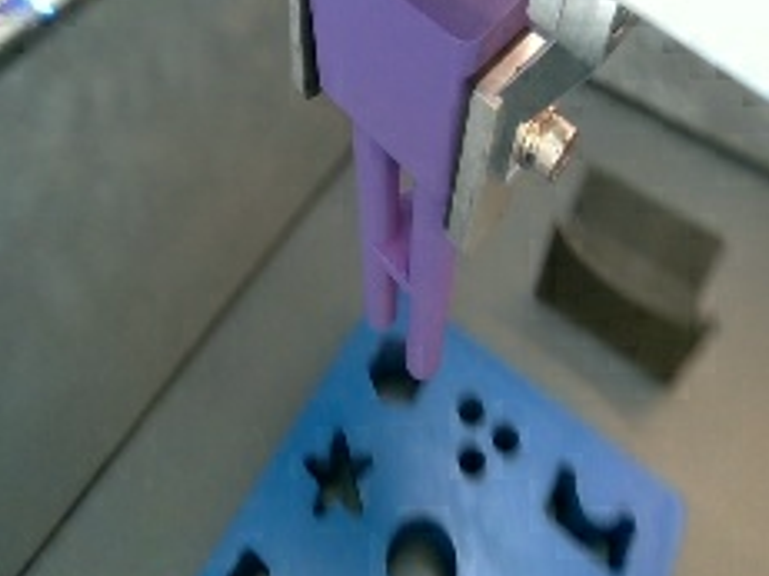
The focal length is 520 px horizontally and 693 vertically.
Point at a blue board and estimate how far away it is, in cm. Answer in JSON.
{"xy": [461, 517], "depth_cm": 32.3}
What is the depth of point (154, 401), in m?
0.418
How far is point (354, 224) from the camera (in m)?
0.496
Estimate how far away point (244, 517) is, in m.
0.328
